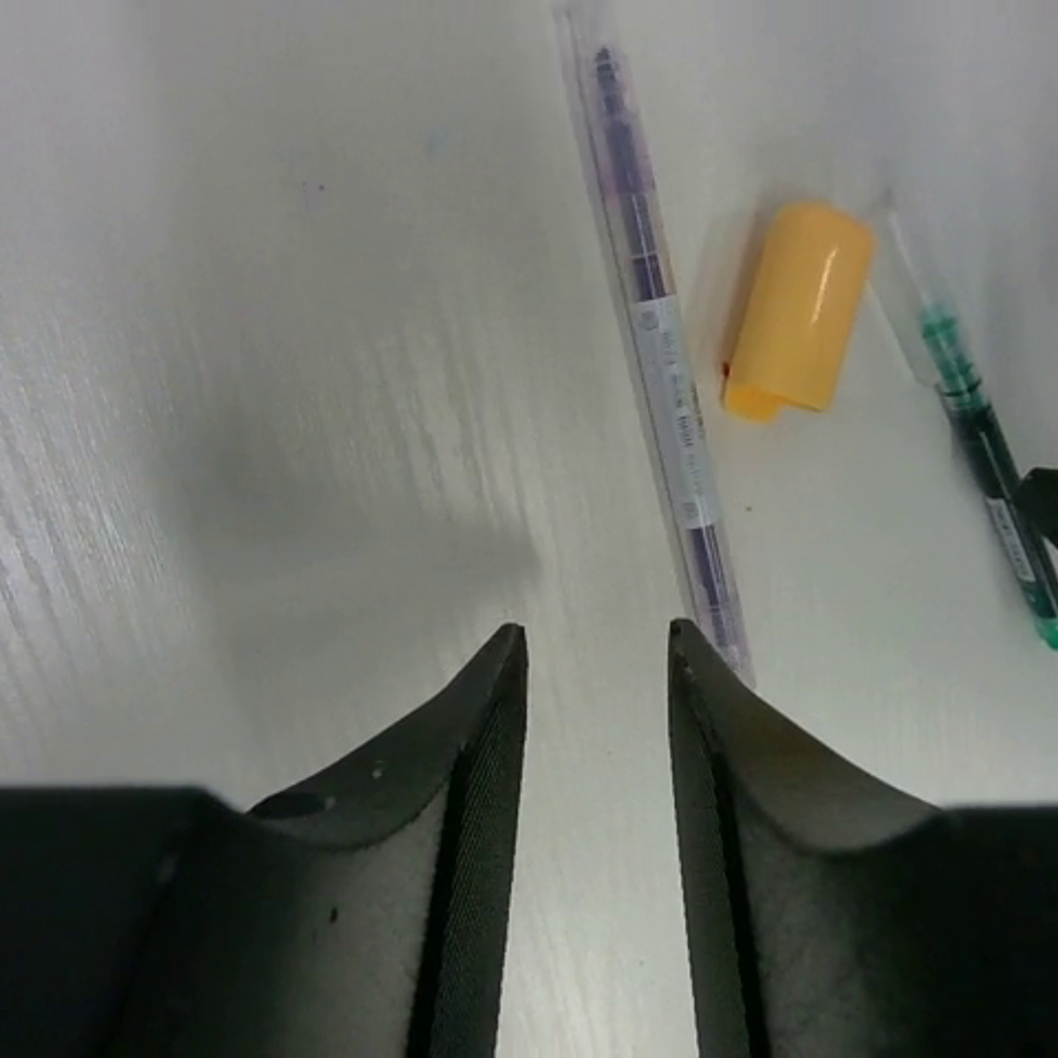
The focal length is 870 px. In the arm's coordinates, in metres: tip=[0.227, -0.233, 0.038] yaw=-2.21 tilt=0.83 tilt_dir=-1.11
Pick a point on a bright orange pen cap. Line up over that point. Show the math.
Bright orange pen cap: pixel (794, 309)
Going straight down, the gripper lands at: (526, 604)
Error right in the image: about 0.051 m
Error up in the image: about 0.058 m
Image right, in the arm's axes = (cos(yaw), sin(yaw)) = (cos(-2.21), sin(-2.21)) = (-0.597, -0.803)
Image up, in the arm's axes = (-sin(yaw), cos(yaw)) = (0.803, -0.597)
Move = error right * image right + error up * image up = 0.051 * (-0.597, -0.803) + 0.058 * (0.803, -0.597) = (0.016, -0.076) m
New position = tip + move = (0.227, -0.233) + (0.016, -0.076) = (0.243, -0.309) m
Distance to move = sqrt(0.016^2 + (-0.076)^2) = 0.078 m
Lined up already (within 0.02 m)? 0.078 >= 0.02, so no
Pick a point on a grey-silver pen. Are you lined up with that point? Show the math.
Grey-silver pen: pixel (655, 362)
Going straight down, the gripper lands at: (526, 604)
Error right in the image: about 0.029 m
Error up in the image: about 0.049 m
Image right, in the arm's axes = (cos(yaw), sin(yaw)) = (cos(-2.21), sin(-2.21)) = (-0.597, -0.803)
Image up, in the arm's axes = (-sin(yaw), cos(yaw)) = (0.803, -0.597)
Move = error right * image right + error up * image up = 0.029 * (-0.597, -0.803) + 0.049 * (0.803, -0.597) = (0.022, -0.053) m
New position = tip + move = (0.227, -0.233) + (0.022, -0.053) = (0.249, -0.286) m
Distance to move = sqrt(0.022^2 + (-0.053)^2) = 0.057 m
Lined up (within 0.02 m)? 0.057 >= 0.02, so no
